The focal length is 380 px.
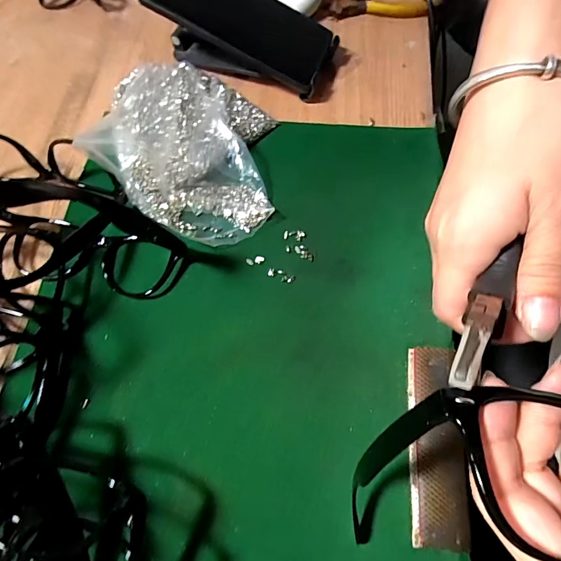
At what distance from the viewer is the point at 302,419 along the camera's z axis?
0.263 meters

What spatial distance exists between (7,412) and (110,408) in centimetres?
7.2

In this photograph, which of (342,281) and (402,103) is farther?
(402,103)

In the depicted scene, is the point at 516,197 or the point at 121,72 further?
the point at 121,72

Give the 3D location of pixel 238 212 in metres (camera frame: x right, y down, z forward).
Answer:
(-0.035, -0.056, 0.317)

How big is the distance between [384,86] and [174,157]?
21.0 centimetres

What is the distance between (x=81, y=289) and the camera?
306mm

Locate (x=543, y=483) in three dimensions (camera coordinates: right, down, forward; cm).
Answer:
(9.3, 7.2, 13.6)

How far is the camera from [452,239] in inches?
6.28

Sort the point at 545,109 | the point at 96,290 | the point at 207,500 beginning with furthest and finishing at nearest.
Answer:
the point at 96,290, the point at 207,500, the point at 545,109

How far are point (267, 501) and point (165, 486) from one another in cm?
6.7

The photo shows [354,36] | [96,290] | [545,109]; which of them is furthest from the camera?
[354,36]

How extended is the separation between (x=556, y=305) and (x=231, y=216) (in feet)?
0.761

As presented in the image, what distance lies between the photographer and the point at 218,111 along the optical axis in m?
0.329

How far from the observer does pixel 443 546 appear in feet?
0.740

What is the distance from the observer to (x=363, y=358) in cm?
27.3

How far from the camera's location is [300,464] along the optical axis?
253mm

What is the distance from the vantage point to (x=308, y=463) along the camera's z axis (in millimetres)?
253

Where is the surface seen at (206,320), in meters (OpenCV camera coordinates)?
(-0.055, 0.030, 0.287)

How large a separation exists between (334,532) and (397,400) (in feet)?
0.296

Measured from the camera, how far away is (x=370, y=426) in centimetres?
25.7

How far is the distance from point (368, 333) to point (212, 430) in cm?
12.8
